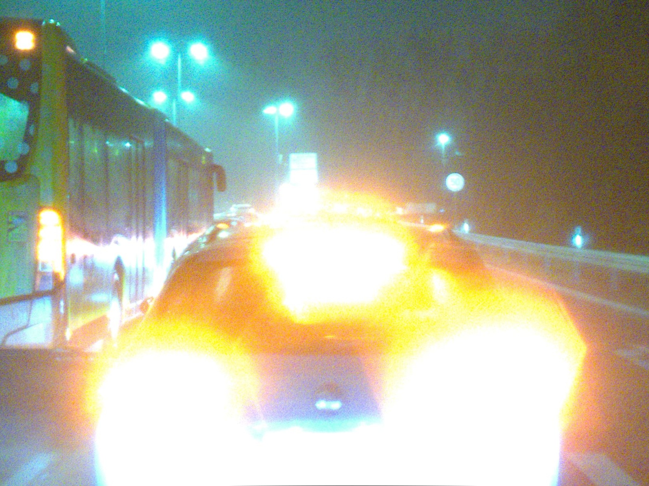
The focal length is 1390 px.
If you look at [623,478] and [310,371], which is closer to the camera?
[310,371]

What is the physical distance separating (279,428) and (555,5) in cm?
4818

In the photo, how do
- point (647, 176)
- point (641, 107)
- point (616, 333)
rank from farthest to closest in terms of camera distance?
1. point (647, 176)
2. point (641, 107)
3. point (616, 333)

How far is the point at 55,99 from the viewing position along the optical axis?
1084 cm

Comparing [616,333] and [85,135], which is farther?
[616,333]

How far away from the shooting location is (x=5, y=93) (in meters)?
10.8

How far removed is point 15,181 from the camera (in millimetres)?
10925

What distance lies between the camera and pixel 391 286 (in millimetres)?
4961

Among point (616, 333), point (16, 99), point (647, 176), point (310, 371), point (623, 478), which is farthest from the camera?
point (647, 176)

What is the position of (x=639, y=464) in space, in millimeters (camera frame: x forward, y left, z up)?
(8608, -1953, -1370)

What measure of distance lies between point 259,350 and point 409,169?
2.62 feet

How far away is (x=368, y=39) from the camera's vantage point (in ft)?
15.8

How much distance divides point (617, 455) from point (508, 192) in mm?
65680

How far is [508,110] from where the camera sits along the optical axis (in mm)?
75562

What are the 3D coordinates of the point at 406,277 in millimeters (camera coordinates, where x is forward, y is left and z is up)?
(5116, -303, -125)

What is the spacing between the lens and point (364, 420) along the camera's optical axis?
472 cm

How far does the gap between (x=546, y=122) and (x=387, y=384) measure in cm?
6953

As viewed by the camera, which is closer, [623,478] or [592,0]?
[623,478]

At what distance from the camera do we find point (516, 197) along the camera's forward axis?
78.8m

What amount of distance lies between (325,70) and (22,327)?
6.71 m

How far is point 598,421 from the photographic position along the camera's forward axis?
1030 cm

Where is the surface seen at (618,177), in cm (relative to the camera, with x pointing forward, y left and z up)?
(5027, -1068, 238)

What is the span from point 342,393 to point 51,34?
685cm
